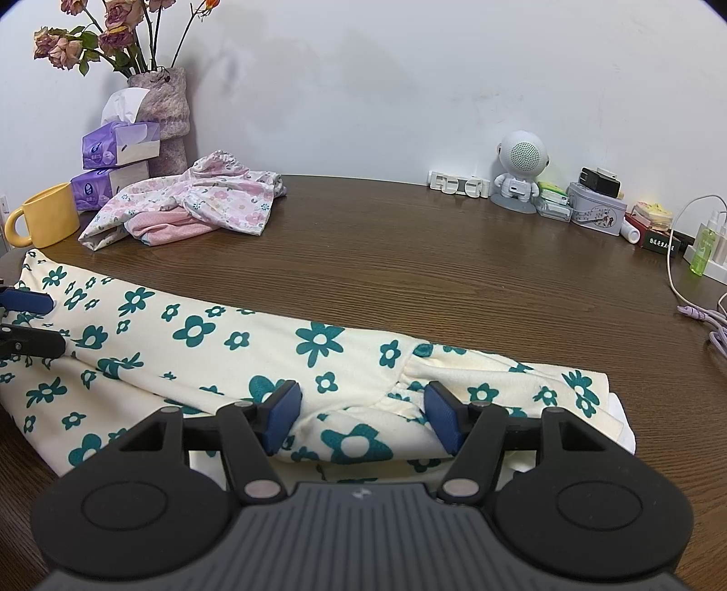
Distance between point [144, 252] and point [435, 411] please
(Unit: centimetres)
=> 34.9
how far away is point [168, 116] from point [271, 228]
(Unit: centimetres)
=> 39.2
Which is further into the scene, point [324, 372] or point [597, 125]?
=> point [597, 125]
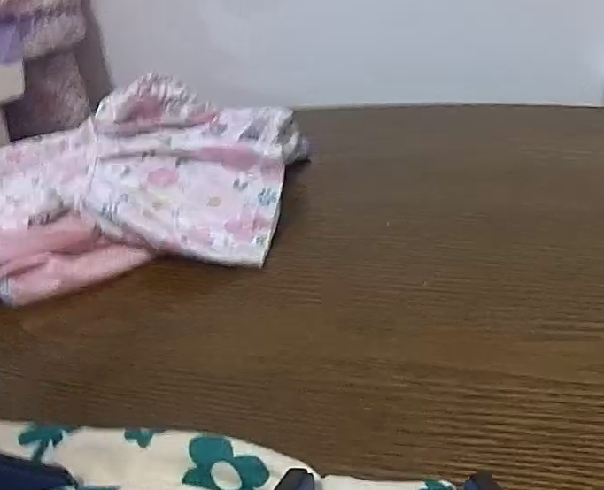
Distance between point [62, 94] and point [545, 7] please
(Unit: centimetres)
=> 44.7
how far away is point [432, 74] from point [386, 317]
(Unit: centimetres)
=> 35.2
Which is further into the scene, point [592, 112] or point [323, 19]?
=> point [323, 19]
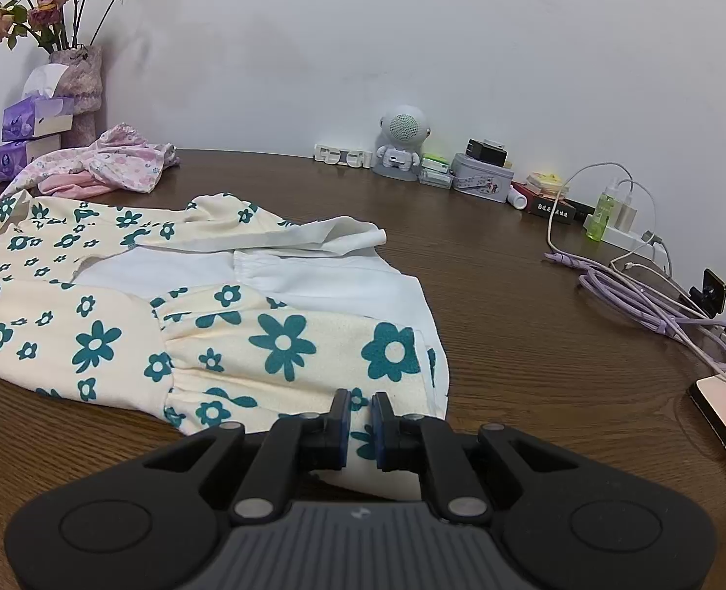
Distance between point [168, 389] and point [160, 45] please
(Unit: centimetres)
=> 74.2
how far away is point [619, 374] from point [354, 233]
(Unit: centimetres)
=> 24.9
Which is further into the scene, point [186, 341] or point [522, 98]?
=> point [522, 98]
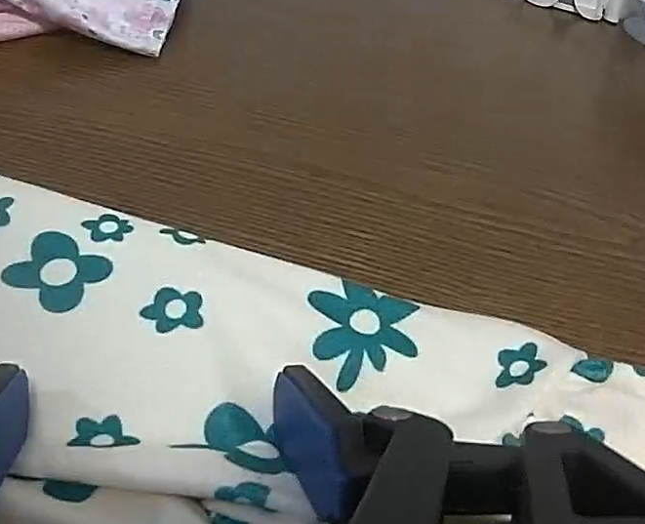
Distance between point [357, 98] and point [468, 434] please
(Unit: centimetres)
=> 20.9
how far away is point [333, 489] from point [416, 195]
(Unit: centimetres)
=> 18.7
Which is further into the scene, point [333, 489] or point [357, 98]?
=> point [357, 98]
